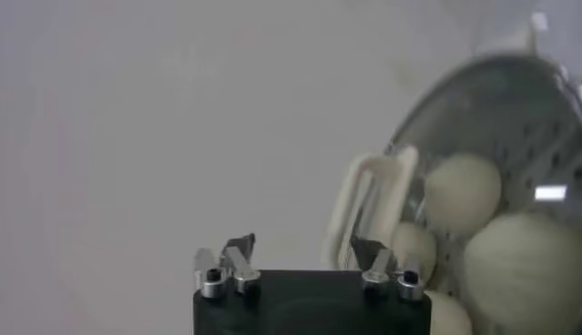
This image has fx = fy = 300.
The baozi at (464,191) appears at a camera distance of 11in.
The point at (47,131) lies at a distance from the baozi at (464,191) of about 27in.
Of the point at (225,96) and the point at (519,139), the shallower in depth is the point at (519,139).
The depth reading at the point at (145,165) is 22in.
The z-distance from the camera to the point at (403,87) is 26in.
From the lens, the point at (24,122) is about 22in away.
